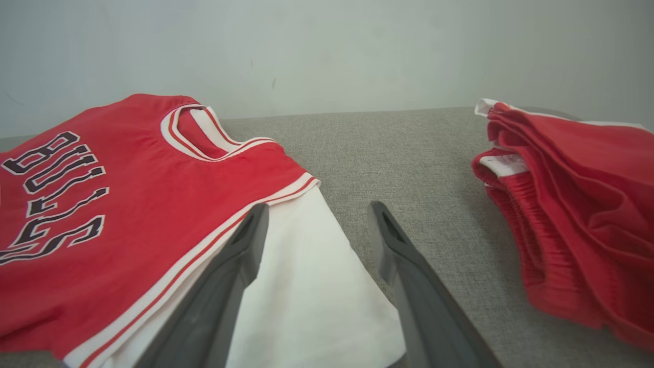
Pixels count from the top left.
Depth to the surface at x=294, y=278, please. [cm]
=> 13.8 centimeters
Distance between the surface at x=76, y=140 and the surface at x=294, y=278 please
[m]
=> 0.244 meters
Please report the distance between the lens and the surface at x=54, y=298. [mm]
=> 127 millimeters
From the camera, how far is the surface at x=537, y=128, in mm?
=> 123 millimeters
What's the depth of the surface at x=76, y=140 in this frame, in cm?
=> 21.7 centimeters
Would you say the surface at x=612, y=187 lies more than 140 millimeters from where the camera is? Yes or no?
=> No
